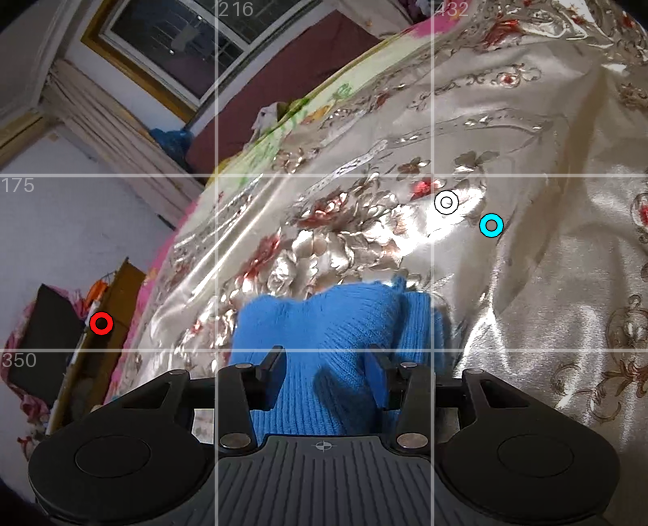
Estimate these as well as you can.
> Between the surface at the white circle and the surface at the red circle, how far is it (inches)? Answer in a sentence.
It comes to 64.7 in.
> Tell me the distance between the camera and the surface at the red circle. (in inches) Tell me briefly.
Estimated at 49.2 in.
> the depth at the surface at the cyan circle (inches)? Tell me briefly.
About 7.3 in.
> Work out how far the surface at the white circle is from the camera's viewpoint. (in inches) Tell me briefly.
Close to 9.4 in.
